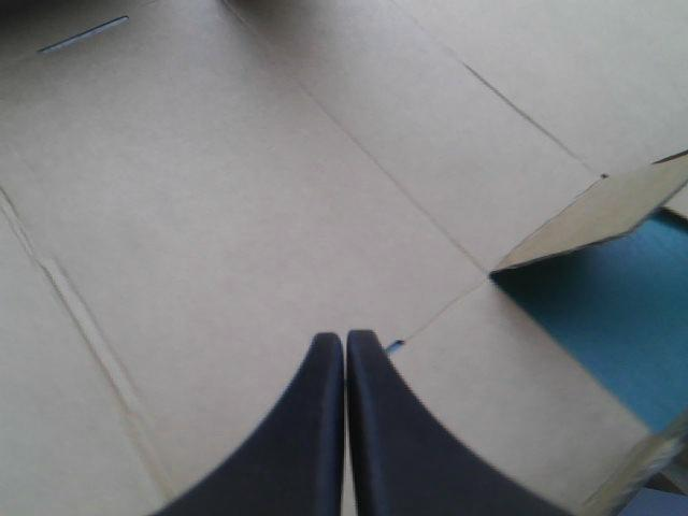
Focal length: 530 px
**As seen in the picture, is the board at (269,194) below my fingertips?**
no

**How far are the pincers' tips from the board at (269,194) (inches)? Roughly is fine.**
7 in

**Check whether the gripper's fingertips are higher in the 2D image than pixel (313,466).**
yes

